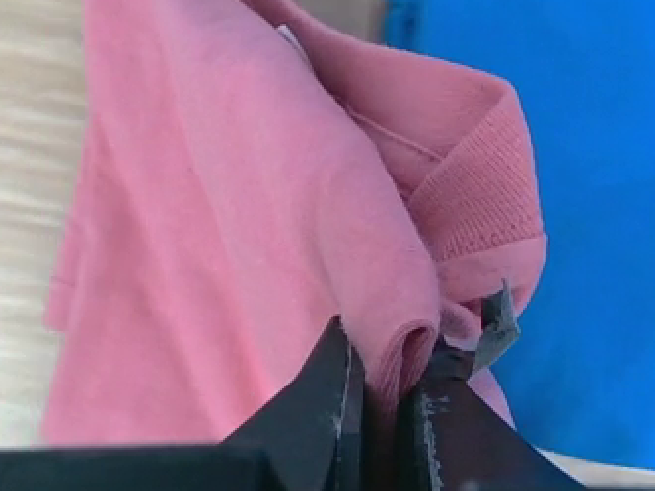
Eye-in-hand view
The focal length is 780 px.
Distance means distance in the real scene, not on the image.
how far away is the spot at (553, 440) from the spot at (569, 363)
No need to be exact.

3 cm

Depth-wise, which is further back, the spot at (569, 363) or the spot at (314, 208)?

the spot at (569, 363)

I need to know: is the spot at (553, 440) nearer the camera than the spot at (64, 168) is? (yes/no)

yes

So which is further, the spot at (586, 125) or the spot at (10, 111)?

the spot at (10, 111)

